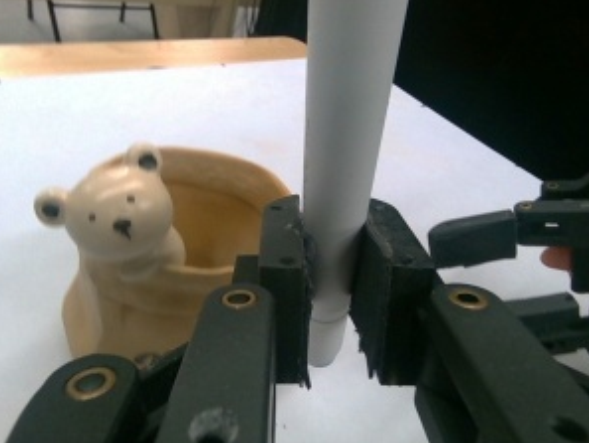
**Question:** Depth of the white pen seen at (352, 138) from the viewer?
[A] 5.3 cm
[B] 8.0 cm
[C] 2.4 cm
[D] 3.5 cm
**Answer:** [B] 8.0 cm

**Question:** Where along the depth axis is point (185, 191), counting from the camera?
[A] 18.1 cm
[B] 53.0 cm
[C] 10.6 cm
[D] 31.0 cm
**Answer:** [A] 18.1 cm

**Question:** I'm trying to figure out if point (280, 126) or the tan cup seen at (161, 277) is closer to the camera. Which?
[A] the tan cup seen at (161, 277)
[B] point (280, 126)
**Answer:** [A] the tan cup seen at (161, 277)

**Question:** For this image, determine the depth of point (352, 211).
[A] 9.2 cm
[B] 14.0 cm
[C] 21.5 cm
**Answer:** [A] 9.2 cm

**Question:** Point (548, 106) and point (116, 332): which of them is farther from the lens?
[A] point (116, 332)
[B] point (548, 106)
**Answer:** [B] point (548, 106)

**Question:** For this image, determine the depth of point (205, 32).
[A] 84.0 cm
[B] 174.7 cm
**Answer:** [B] 174.7 cm

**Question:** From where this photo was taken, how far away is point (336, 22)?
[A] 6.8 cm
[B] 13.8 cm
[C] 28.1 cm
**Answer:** [A] 6.8 cm

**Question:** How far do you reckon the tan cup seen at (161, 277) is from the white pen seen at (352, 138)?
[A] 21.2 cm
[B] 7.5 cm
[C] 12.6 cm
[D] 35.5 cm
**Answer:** [B] 7.5 cm

